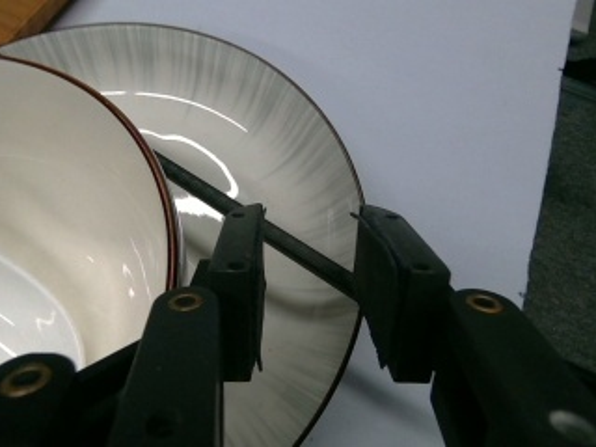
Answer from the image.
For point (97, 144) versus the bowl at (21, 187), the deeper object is the bowl at (21, 187).
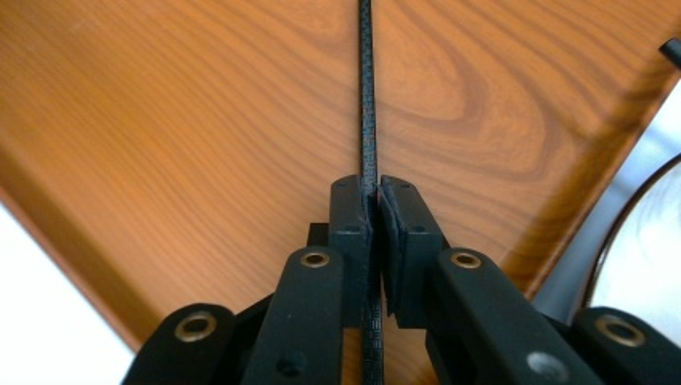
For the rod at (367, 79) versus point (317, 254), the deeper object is the rod at (367, 79).
